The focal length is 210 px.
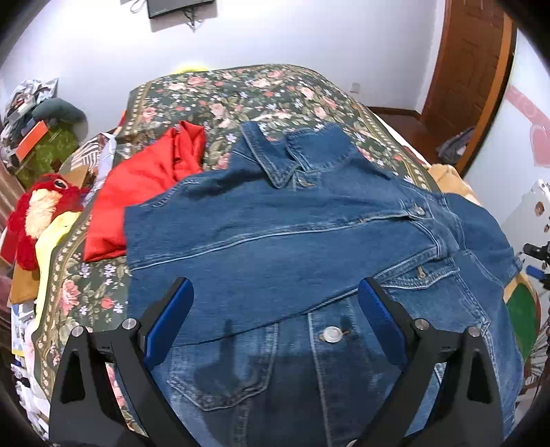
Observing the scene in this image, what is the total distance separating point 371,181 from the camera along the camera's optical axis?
296 mm

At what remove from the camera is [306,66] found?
121.0cm

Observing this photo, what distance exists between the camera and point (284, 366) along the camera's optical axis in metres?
0.138

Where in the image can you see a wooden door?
(468, 69)

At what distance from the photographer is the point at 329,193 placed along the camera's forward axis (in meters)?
0.280

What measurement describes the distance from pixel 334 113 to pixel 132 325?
591mm

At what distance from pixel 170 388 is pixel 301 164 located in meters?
0.325

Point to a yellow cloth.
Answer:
[52,241]

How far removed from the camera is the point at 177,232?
0.839 feet

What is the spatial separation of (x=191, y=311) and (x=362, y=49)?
1866mm

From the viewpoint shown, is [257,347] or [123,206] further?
[123,206]

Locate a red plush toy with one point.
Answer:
(38, 213)

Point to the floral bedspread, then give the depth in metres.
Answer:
(241,89), 0.534 metres

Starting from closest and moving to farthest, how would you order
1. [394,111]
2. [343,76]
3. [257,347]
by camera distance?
1. [257,347]
2. [343,76]
3. [394,111]

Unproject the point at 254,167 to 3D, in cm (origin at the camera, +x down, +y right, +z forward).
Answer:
(-7.3, -2.9, 27.5)

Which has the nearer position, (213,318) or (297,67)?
(213,318)

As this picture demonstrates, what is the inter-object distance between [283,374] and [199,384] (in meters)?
0.080

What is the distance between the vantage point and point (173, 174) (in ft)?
1.004

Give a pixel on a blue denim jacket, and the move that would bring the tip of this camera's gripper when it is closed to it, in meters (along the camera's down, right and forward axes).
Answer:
[309,241], offset (-0.013, 0.039, 0.104)

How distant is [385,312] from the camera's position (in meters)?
0.078

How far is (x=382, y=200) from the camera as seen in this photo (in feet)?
0.914

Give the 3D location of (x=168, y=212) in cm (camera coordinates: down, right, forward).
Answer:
(-1.3, -15.1, 27.1)

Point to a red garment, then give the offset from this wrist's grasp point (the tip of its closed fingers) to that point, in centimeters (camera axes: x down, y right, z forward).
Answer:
(148, 182), offset (-10.3, -22.3, 18.7)
